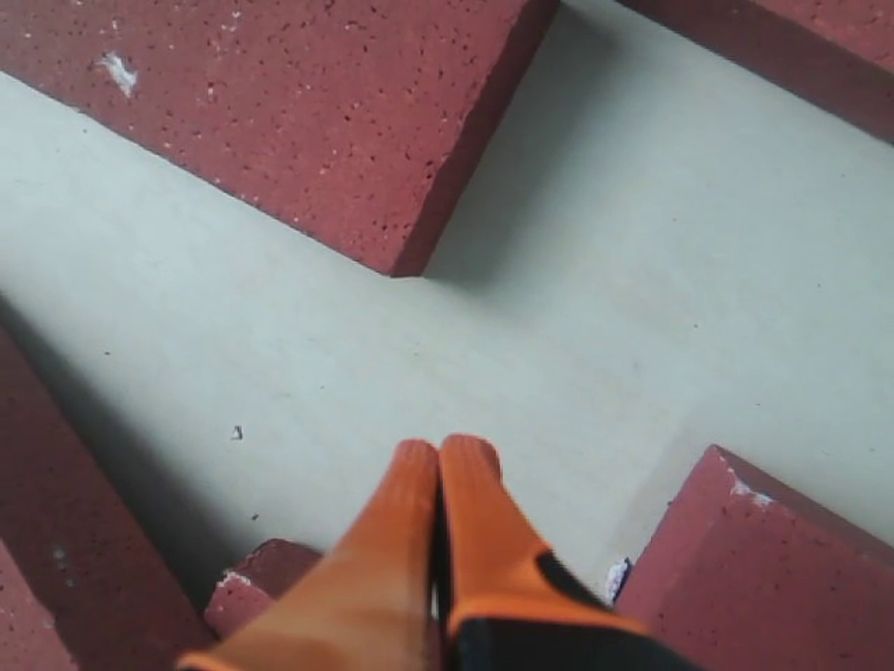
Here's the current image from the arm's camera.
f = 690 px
**Question:** How far off is the red brick seen at (820, 49) from the fingertips in each gripper direction?
**Answer:** right by 112 mm, up by 71 mm, forward by 115 mm

